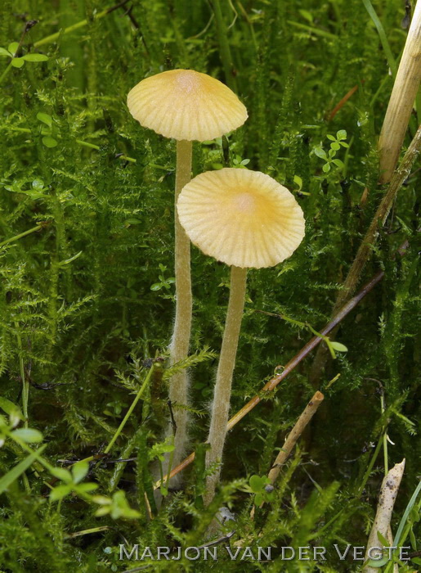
the thin brown stick at pixel 288,367 size along longest axis - 4.6 cm
true length of the mushroom at pixel 183,122 - 4.8 cm
the mushroom at pixel 183,122 observed depth - 10.3 cm
the pale mushroom stem at pixel 181,314 camera depth - 11.5 cm
